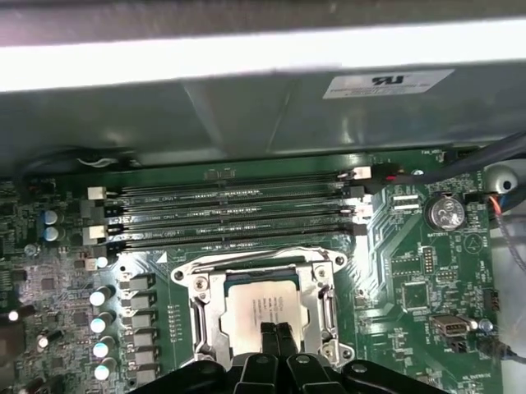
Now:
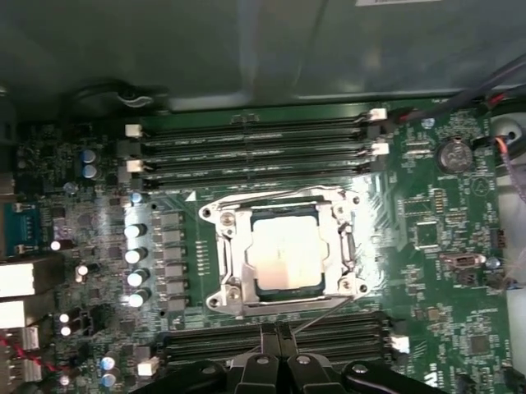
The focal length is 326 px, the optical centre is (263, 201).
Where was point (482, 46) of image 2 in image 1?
[471, 116]
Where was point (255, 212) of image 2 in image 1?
[229, 276]
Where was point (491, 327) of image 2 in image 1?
[483, 392]
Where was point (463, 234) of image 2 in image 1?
[454, 294]
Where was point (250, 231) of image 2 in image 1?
[224, 297]
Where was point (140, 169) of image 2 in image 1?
[104, 235]
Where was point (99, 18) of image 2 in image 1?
[30, 111]
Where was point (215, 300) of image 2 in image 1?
hidden
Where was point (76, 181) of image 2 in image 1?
[38, 242]
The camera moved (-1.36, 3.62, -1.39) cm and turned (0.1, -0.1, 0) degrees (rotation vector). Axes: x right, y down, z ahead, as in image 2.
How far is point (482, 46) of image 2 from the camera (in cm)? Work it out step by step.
Same point in image 1: (471, 116)
Lens distortion: small
Corrected for the turn = (471, 116) rotated by (-0.1, 0.1, 0) degrees = (472, 117)
Disparity in y = 117 - 46 = 71 px
Pixels from centre = 117 - 201 = -84 px
Depth = (focal length · move down - pixels from centre · move ahead) / disparity = (326 · 3.62 - (-84) · (-1.39)) / 71 = (1180.12 - 116.76) / 71 = 1063.36 / 71 = 15.0 cm
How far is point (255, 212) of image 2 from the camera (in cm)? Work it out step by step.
Same point in image 1: (229, 276)
Lens distortion: small
Corrected for the turn = (229, 276) rotated by (-0.1, 0.1, 0) degrees = (230, 277)
Disparity in y = 277 - 212 = 65 px
Pixels from centre = 277 - 201 = 76 px
Depth = (focal length · move down - pixels from centre · move ahead) / disparity = (326 · 3.62 - 76 · (-1.39)) / 65 = (1180.12 - (-105.64)) / 65 = 1285.76 / 65 = 19.8 cm
